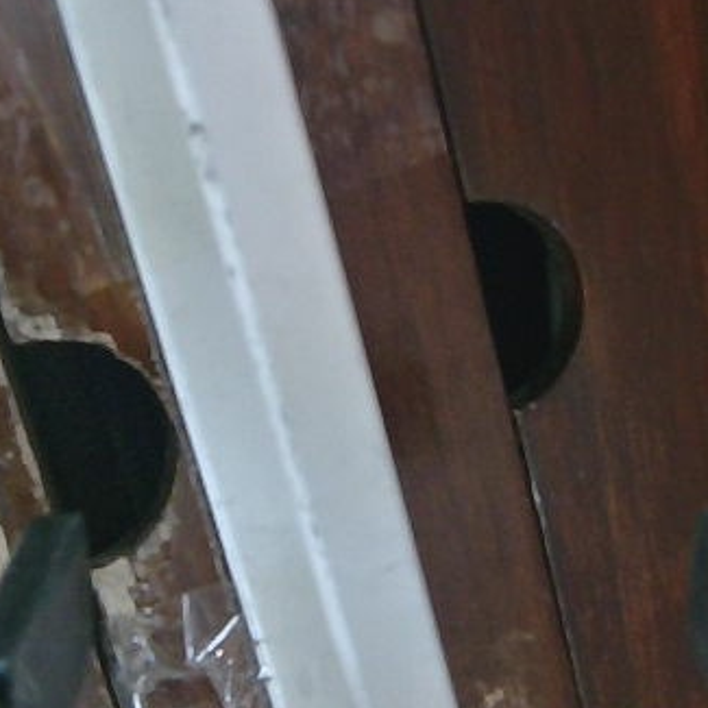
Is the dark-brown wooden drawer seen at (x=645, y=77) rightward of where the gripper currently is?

Yes.

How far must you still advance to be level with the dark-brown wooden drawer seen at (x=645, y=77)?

41 mm.

